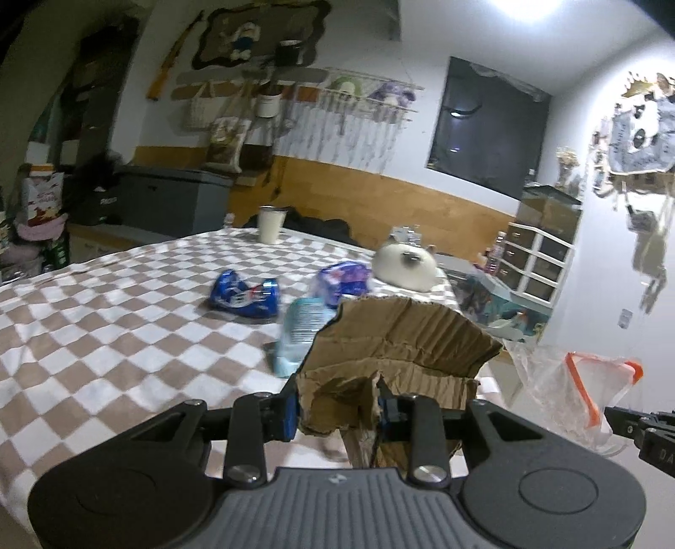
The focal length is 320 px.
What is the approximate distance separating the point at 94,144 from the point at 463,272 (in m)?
2.500

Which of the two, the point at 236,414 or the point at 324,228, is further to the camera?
the point at 324,228

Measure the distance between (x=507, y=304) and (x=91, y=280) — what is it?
1.375 metres

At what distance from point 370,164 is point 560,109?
4.103 feet

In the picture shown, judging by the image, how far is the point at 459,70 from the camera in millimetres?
1400

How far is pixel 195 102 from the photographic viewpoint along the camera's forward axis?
1665 millimetres

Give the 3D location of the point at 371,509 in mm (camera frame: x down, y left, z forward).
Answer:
(38, -6, 50)

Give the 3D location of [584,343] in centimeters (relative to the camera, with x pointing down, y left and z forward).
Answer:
(12.9, -89.2, 86.9)

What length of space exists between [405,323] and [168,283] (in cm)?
45.4

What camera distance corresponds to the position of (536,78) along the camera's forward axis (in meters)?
1.215

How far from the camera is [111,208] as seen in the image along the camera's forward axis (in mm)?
1572

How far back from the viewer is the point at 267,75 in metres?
1.531

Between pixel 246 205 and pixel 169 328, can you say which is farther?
pixel 246 205

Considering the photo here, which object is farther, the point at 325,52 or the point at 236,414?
the point at 325,52

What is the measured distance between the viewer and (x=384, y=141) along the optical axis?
160.2 centimetres

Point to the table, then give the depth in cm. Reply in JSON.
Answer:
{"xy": [106, 338], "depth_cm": 28.8}

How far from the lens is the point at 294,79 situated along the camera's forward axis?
1.535 meters

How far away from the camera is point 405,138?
157.9 cm
